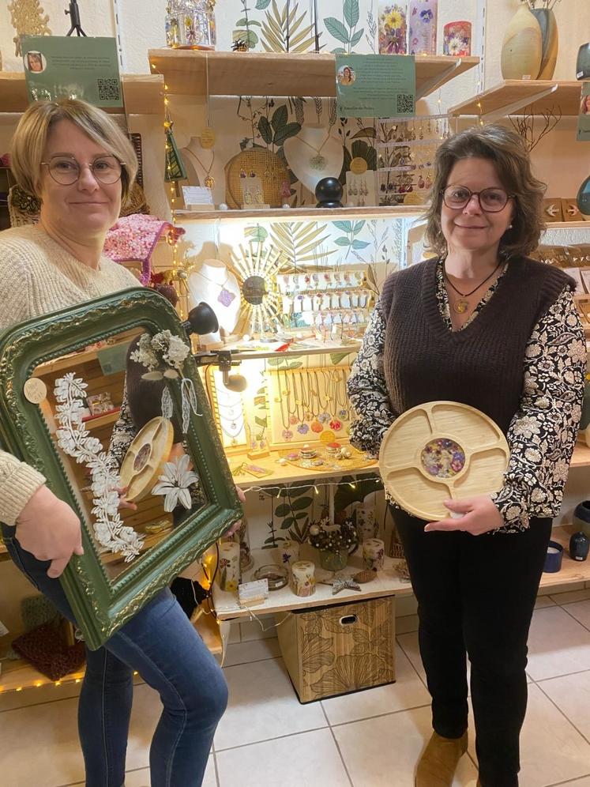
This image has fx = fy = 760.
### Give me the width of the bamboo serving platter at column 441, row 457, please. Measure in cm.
25 centimetres.

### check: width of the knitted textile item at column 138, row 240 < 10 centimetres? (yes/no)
No.

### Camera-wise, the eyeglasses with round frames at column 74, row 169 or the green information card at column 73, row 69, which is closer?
The eyeglasses with round frames.

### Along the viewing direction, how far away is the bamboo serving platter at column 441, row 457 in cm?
151 centimetres.

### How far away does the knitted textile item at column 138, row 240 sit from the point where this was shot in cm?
177 centimetres.

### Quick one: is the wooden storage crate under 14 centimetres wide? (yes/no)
No.

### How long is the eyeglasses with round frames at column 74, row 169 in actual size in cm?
14 centimetres.

